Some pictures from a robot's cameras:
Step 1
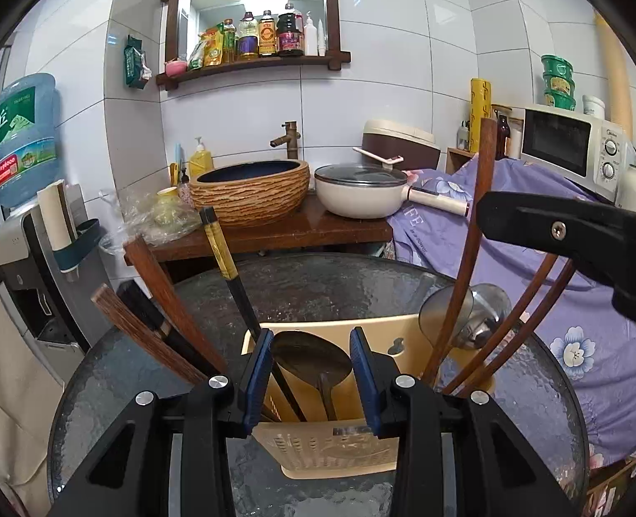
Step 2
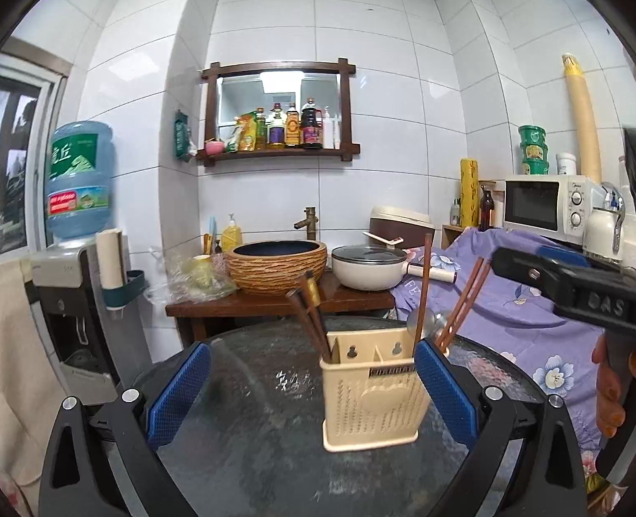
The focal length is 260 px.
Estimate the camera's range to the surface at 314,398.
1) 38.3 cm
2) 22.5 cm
1
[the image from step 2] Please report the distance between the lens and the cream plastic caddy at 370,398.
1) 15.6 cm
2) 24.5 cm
2
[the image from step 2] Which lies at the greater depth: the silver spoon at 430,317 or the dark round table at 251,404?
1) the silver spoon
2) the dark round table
2
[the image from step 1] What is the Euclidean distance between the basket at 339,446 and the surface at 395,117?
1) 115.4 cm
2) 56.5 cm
1
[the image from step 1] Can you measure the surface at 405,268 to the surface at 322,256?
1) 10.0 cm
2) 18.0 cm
2
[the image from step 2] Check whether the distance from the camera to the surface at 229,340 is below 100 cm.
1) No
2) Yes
2
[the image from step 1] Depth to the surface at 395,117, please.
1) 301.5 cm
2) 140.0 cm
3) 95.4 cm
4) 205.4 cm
3
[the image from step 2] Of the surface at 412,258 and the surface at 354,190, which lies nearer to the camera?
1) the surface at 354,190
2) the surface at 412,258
2
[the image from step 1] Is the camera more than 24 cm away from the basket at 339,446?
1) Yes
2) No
2
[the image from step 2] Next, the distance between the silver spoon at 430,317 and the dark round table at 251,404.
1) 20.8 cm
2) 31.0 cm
2
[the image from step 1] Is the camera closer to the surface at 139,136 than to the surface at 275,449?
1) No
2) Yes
1
